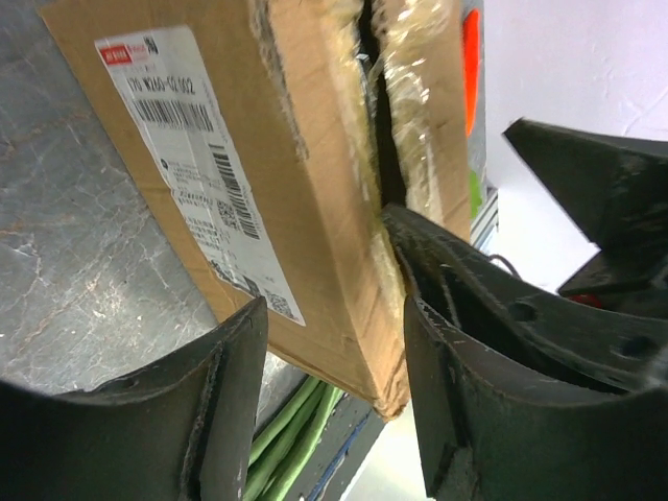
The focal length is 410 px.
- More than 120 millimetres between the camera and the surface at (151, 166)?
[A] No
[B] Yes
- [B]
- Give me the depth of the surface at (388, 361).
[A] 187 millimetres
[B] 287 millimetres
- [A]
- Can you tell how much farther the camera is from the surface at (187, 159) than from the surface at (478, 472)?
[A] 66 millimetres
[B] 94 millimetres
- [B]
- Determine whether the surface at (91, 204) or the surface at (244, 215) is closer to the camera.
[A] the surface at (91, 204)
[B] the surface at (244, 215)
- [B]
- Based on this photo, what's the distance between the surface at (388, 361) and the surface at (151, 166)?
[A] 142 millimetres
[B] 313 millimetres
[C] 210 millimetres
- [A]
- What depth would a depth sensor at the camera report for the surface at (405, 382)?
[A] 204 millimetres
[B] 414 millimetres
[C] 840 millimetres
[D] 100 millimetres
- [A]
